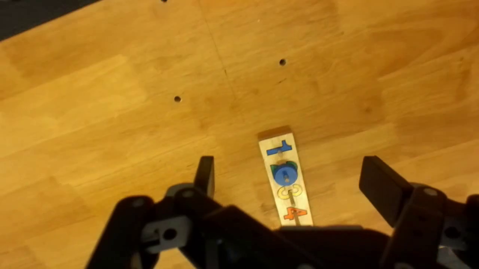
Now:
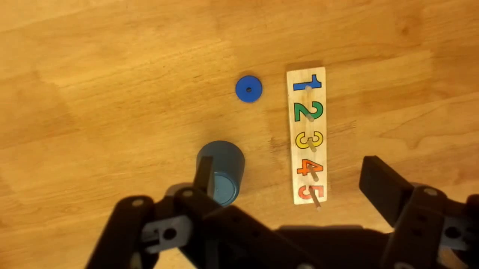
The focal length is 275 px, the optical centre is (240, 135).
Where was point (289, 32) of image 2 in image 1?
[265, 122]
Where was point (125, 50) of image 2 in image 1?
[125, 153]
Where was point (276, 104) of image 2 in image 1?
[260, 178]
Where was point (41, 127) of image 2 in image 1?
[63, 217]
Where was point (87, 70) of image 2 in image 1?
[95, 171]
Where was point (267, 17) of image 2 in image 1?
[243, 113]
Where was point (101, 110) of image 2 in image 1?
[112, 199]
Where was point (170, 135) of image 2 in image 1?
hidden
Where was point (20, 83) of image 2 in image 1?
[40, 187]
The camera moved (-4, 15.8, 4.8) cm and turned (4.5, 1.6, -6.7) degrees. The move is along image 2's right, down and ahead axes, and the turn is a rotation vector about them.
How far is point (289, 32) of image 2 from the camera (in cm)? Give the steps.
In image 1: (265, 122)
Lens distortion: small
With the camera's turn undone = (265, 122) rotated by (-4.5, -1.6, 6.7) degrees = (257, 146)
Disparity in y = 146 - 32 = 114 px
Pixels from centre = 146 - 135 = 11 px
Depth = (focal length * move down - pixels from centre * move ahead) / disparity = (275 * 15.8 - 11 * 4.8) / 114 = (4345 - 52.8) / 114 = 4292.2 / 114 = 37.7 cm
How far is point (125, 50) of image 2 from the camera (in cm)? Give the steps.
In image 1: (125, 153)
Lens distortion: small
With the camera's turn undone = (125, 153) rotated by (-4.5, -1.6, 6.7) degrees = (112, 161)
Disparity in y = 161 - 50 = 111 px
Pixels from centre = 161 - 135 = 26 px
Depth = (focal length * move down - pixels from centre * move ahead) / disparity = (275 * 15.8 - 26 * 4.8) / 111 = (4345 - 124.8) / 111 = 4220.2 / 111 = 38.0 cm
